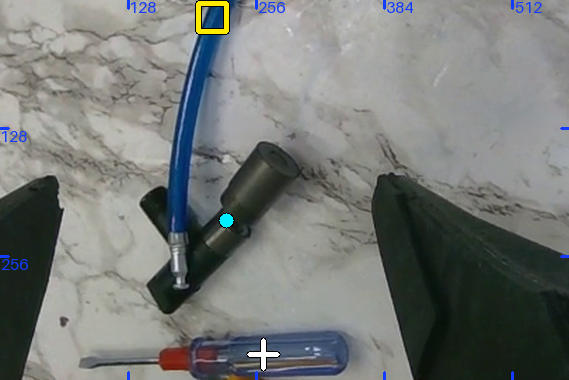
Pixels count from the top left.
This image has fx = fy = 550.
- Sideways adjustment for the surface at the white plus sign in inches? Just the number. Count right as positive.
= 0.8
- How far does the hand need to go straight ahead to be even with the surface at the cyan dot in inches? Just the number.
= 3.0
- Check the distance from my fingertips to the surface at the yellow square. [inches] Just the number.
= 7.5
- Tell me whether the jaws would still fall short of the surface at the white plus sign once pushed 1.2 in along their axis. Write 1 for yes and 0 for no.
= 0
